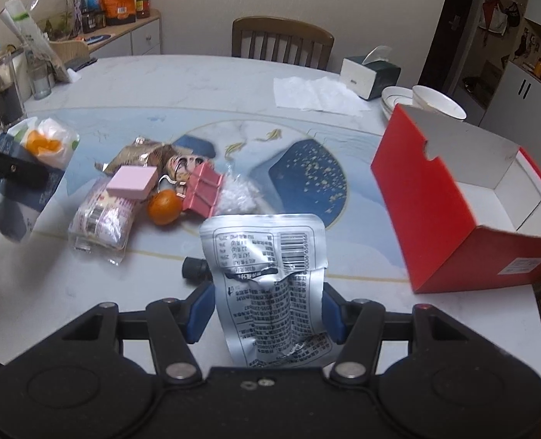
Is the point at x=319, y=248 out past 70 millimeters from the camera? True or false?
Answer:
true
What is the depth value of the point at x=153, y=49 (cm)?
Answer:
107.4
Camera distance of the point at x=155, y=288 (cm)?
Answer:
23.9
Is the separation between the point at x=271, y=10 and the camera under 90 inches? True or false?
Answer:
true
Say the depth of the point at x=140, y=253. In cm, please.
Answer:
26.0
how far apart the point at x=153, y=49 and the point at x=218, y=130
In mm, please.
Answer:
1032
